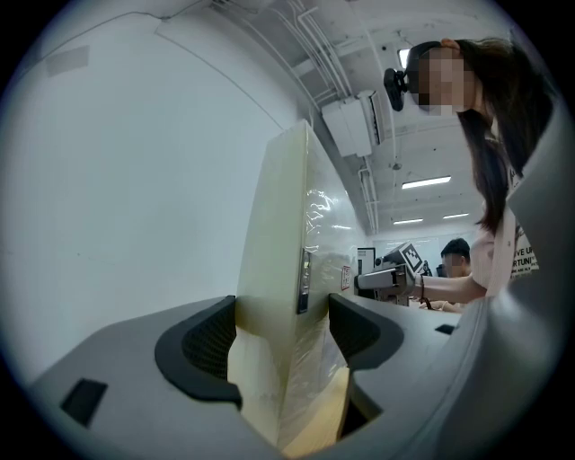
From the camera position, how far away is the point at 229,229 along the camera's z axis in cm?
57.6

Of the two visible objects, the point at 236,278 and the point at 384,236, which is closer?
the point at 236,278

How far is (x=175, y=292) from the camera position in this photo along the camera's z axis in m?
0.365

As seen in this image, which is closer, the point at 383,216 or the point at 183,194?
the point at 183,194

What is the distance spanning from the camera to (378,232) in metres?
5.611

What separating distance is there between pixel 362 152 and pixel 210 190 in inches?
90.34

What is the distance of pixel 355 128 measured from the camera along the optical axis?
1497 millimetres

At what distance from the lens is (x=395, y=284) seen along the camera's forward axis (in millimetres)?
211

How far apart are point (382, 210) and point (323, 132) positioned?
4651 mm

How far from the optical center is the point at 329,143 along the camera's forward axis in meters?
2.104

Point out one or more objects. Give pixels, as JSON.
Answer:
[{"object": "folder", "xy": [287, 270]}]

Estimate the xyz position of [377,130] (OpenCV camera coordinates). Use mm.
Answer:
(1287, -1411, 1466)

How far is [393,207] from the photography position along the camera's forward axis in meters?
4.642

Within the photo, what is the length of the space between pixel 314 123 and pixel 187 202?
205.1 centimetres

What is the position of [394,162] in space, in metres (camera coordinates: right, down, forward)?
(2.040, -1.281, 2.024)

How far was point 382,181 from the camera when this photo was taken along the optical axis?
3659 millimetres

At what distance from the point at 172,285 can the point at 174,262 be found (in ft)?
0.258
